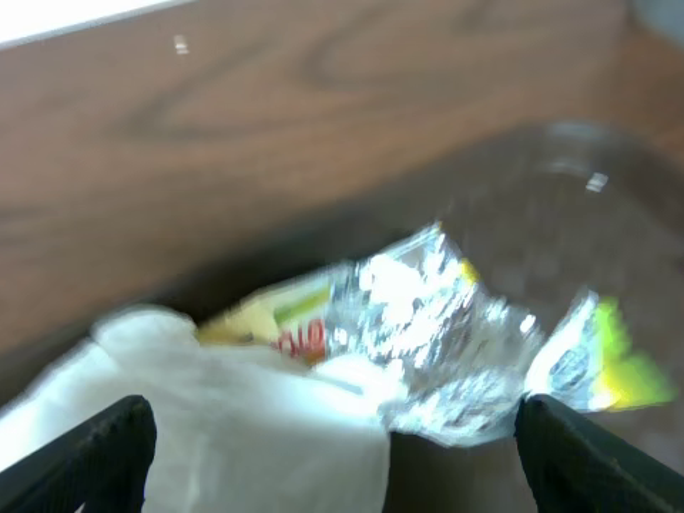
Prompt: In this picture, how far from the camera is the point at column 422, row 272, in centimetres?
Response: about 15.2 cm

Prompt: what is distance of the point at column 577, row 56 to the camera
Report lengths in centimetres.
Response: about 26.1 cm

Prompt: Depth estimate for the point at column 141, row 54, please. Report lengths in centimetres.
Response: about 25.3 cm

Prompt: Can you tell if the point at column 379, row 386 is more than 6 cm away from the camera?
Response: yes

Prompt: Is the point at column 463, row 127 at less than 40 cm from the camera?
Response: yes

